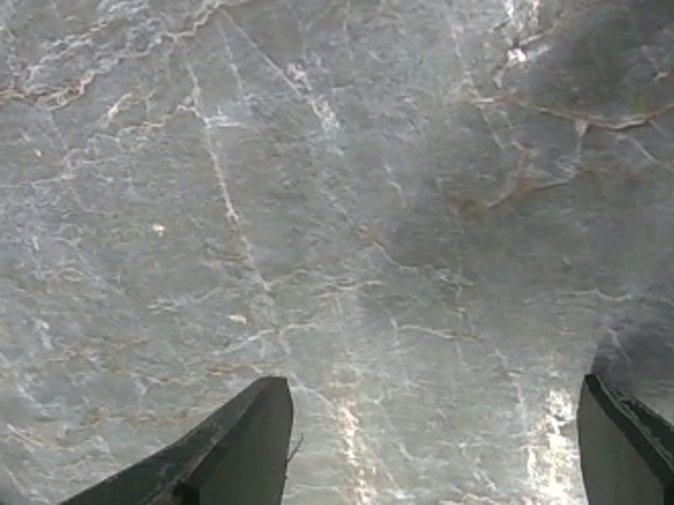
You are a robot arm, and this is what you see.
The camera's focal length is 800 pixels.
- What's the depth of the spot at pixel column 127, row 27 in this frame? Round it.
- The depth is 16 centimeters.
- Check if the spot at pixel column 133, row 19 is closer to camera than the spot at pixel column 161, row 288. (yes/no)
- yes
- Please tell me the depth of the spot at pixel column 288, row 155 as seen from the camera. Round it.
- Somewhere near 16 centimeters.
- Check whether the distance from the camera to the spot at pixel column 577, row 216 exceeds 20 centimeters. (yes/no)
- no
